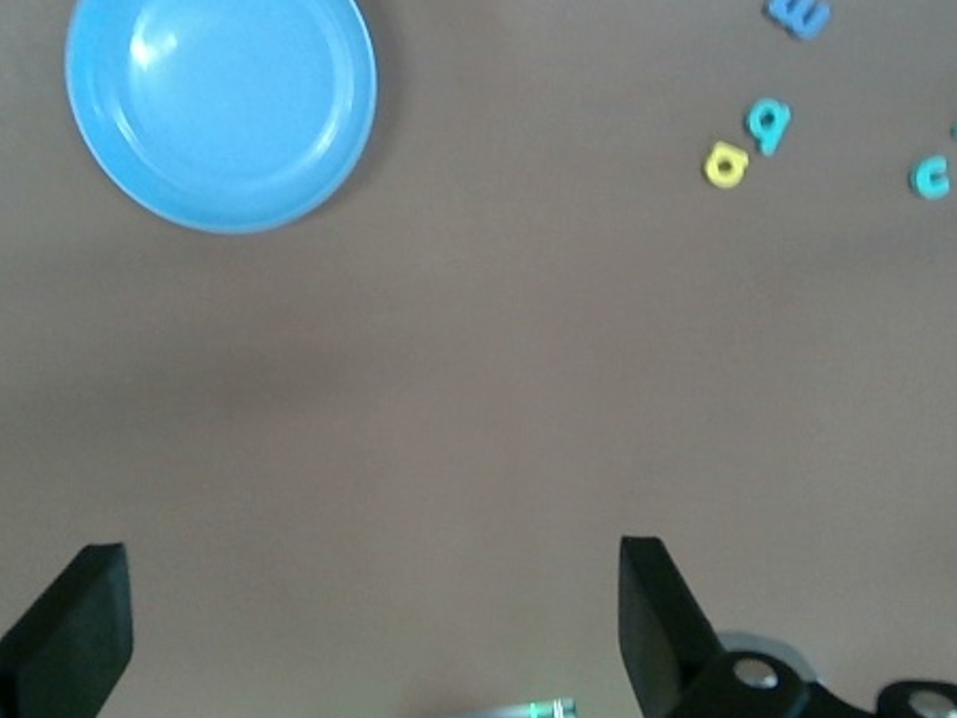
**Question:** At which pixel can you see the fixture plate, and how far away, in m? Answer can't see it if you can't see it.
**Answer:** can't see it

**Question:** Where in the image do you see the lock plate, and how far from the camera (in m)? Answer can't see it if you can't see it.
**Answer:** can't see it

